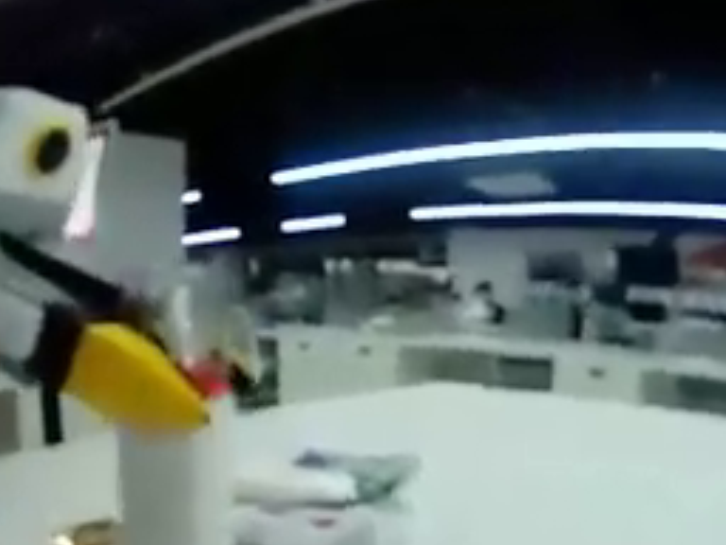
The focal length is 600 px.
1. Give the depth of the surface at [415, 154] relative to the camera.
509 cm.
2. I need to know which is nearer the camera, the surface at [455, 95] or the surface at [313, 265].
The surface at [455, 95].
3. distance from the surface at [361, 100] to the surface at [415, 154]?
66 cm.
